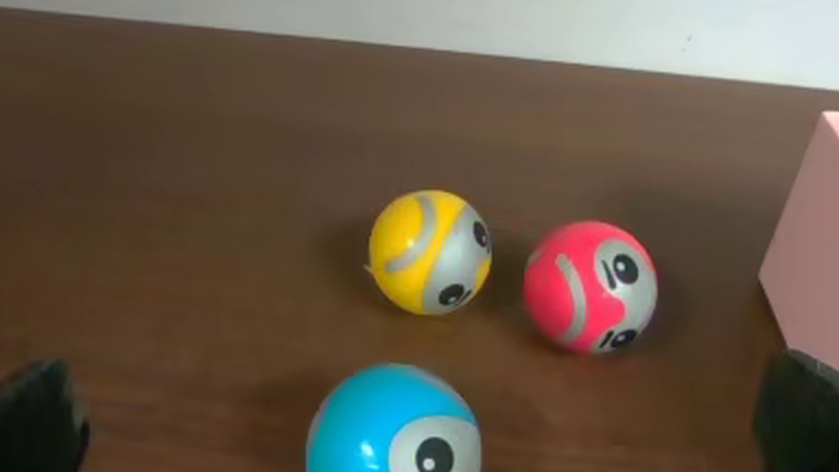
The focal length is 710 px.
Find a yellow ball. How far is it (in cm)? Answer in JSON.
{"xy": [431, 239], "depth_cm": 32.1}
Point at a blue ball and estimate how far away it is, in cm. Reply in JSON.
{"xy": [392, 435], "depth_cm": 22.1}
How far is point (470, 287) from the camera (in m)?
0.33
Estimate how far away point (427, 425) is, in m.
0.22
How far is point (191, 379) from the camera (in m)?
0.31
